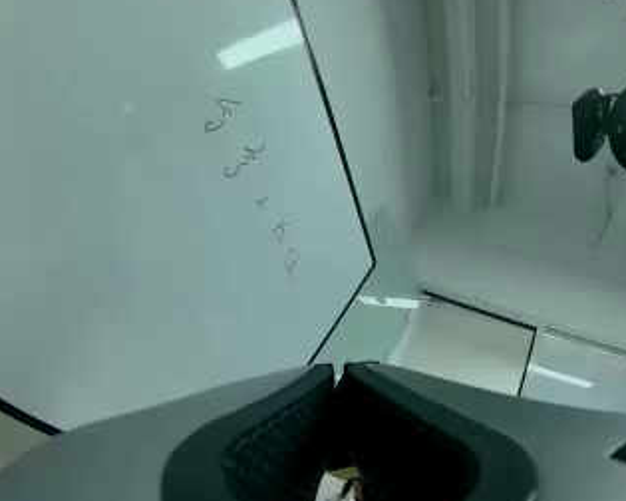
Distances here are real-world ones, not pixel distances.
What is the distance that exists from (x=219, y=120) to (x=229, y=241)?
0.237 meters

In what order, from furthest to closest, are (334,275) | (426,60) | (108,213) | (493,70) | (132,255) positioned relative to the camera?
(426,60), (493,70), (334,275), (132,255), (108,213)

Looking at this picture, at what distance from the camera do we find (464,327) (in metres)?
2.099

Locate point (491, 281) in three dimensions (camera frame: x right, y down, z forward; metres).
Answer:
(1.440, 0.272, 2.197)

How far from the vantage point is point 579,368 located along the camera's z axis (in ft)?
5.239

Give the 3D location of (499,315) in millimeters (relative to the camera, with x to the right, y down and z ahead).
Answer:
(1389, 510, 2006)

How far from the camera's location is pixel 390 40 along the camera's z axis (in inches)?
59.32

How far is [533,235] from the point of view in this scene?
7.493 ft

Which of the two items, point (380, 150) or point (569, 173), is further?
point (569, 173)

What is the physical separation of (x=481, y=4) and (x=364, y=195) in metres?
1.582

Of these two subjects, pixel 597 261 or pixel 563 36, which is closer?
pixel 563 36

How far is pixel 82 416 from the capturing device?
42.3 centimetres

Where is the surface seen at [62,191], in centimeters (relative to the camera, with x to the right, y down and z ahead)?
(-34.9, -7.4, 34.9)

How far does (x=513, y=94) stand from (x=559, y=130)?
0.474 meters

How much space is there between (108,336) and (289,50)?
0.660 meters

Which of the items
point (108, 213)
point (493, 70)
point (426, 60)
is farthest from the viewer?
point (426, 60)

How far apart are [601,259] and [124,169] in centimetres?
313.2

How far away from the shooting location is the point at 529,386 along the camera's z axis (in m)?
1.655

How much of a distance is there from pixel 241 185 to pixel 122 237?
0.808 feet

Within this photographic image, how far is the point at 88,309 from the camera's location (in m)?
0.412

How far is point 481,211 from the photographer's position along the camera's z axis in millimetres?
2603

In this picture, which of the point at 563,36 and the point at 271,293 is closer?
the point at 271,293

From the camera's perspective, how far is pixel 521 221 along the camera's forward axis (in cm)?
239.9
